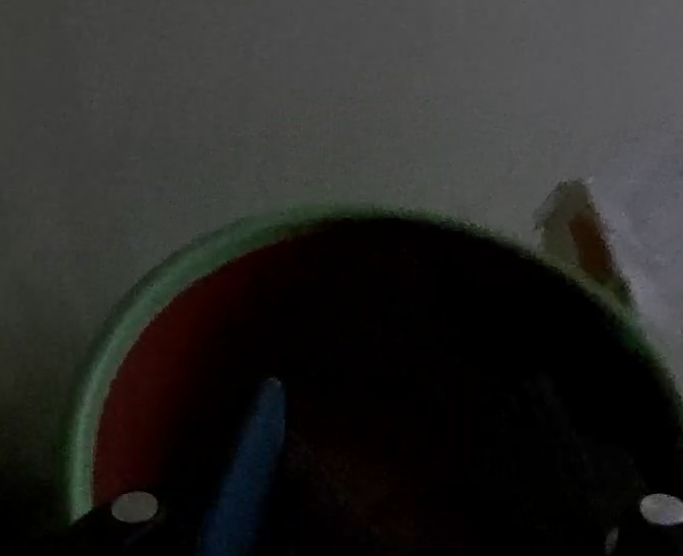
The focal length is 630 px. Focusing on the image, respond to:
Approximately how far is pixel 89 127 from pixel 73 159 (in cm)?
2.2

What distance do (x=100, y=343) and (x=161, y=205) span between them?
177 mm

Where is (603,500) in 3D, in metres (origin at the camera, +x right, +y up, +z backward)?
(0.036, -0.032, -0.079)

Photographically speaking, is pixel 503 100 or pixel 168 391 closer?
pixel 168 391

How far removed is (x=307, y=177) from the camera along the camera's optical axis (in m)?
0.44

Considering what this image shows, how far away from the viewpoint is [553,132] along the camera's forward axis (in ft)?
1.86

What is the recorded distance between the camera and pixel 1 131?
0.935 feet

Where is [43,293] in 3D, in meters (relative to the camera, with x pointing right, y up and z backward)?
(-0.199, -0.013, -0.382)

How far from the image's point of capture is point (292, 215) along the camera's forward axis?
272 mm

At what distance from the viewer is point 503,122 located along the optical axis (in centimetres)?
51.1

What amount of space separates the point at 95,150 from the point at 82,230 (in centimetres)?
6.0

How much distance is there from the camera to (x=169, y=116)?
13.35 inches

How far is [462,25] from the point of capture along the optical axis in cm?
40.0

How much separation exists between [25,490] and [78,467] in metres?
0.43

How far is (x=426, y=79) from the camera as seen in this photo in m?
0.42

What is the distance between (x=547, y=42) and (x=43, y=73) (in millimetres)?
379

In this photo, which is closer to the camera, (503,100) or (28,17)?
(28,17)

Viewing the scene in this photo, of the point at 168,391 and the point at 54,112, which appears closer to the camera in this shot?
the point at 168,391

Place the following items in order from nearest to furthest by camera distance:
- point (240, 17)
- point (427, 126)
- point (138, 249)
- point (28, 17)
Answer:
point (28, 17), point (240, 17), point (138, 249), point (427, 126)

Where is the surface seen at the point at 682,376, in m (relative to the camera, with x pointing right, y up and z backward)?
(0.158, -0.049, -0.258)

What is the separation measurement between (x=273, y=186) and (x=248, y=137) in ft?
0.17

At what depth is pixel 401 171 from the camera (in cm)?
49.3

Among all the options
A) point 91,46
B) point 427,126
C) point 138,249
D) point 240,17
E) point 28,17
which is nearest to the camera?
point 28,17
